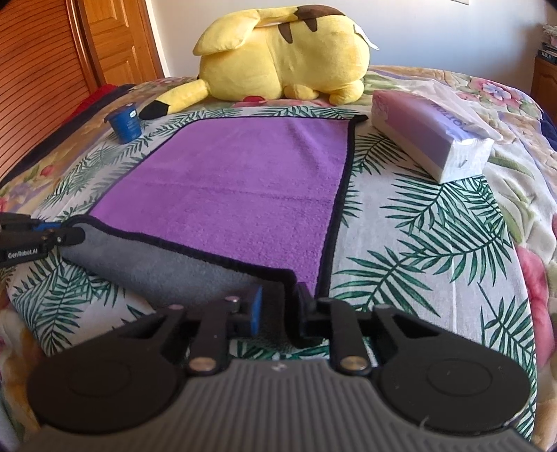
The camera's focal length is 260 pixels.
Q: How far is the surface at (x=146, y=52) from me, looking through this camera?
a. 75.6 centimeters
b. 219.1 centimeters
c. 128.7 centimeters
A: c.
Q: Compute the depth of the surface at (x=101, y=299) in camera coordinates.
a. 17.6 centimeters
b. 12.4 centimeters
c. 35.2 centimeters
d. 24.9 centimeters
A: a.
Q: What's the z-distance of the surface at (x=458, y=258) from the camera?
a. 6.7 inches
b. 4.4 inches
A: a.
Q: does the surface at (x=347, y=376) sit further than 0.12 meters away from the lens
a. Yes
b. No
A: b.
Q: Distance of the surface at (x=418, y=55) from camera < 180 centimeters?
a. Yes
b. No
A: a.
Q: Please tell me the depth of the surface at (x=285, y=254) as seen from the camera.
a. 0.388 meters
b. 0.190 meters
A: b.
